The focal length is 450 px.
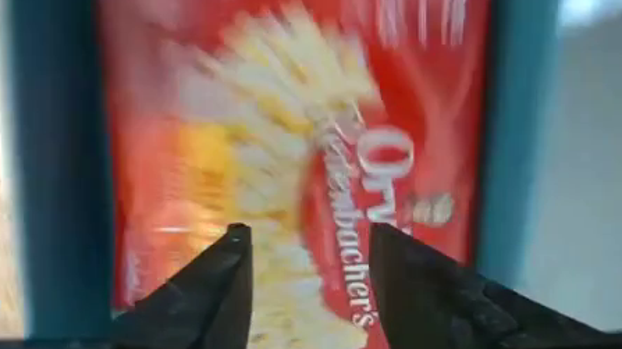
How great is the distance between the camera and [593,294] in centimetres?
28.5

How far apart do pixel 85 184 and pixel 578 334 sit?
0.708 ft

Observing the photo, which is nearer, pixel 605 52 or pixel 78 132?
pixel 78 132

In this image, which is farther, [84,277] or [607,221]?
[607,221]

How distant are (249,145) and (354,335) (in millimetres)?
103

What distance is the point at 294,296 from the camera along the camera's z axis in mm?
213

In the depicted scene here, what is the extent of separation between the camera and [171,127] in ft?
0.660

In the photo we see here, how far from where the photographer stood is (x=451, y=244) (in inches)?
9.00

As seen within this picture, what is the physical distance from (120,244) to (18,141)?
0.224ft

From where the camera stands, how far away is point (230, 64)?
19.7 cm

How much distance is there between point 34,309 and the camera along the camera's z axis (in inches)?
7.33

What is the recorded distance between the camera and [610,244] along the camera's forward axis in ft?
0.915

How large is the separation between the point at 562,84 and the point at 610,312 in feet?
0.472

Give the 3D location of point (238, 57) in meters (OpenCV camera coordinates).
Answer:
(-0.032, -0.052, 0.197)

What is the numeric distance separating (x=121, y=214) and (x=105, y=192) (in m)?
0.025

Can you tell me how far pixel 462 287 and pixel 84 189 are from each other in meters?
0.198

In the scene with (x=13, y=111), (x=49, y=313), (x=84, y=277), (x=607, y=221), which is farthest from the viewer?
(x=607, y=221)

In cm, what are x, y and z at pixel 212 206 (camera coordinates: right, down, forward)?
(-4.6, 1.5, 20.6)

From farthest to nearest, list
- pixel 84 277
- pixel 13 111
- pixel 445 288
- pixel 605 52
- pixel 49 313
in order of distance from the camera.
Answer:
pixel 605 52, pixel 84 277, pixel 49 313, pixel 13 111, pixel 445 288

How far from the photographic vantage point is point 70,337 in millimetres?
204

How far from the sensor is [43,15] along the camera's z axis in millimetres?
178

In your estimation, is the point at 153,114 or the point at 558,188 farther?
the point at 558,188

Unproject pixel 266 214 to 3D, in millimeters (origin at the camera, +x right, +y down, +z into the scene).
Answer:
(-21, 19, 208)
